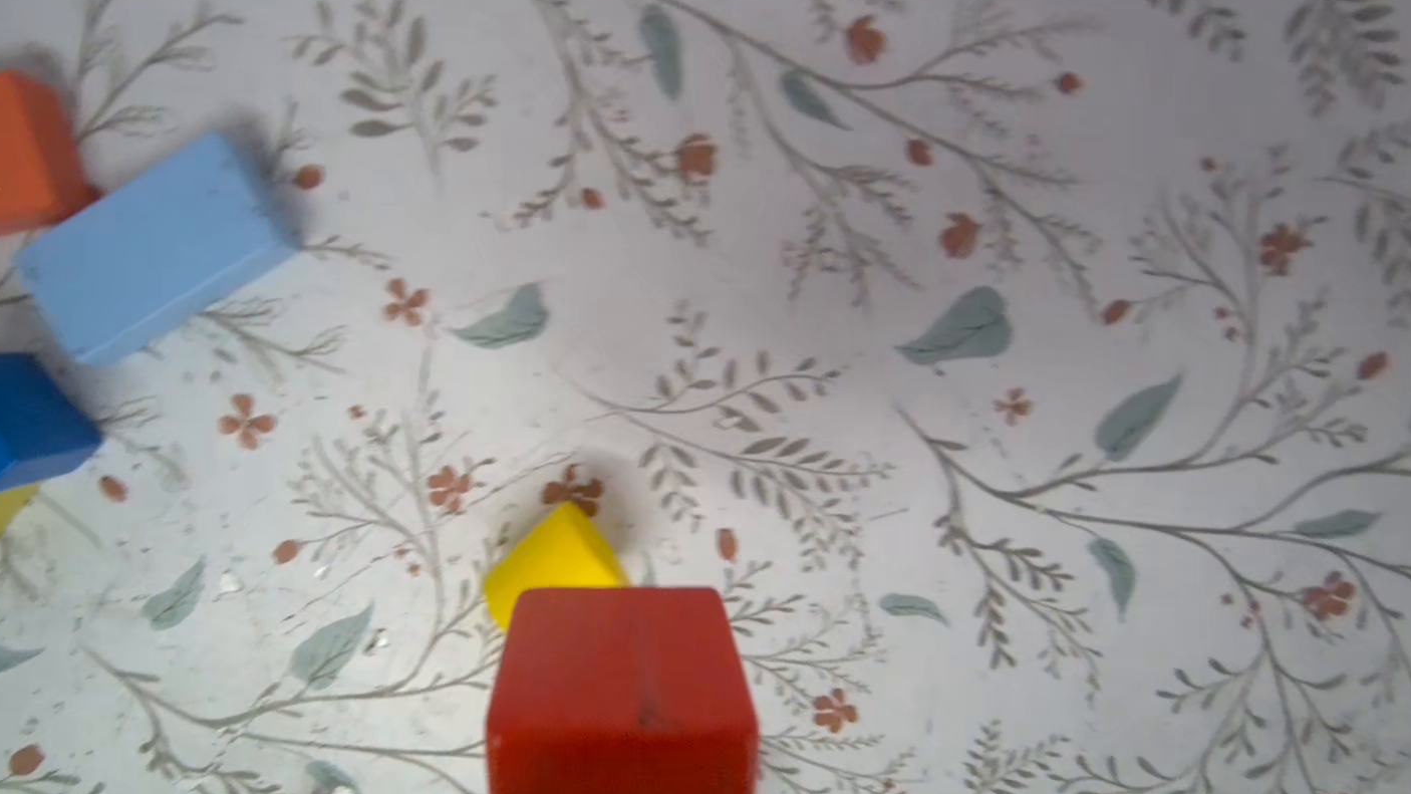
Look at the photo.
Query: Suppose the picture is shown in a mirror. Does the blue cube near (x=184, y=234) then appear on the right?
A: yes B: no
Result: A
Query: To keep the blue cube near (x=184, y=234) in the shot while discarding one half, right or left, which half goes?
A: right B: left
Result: A
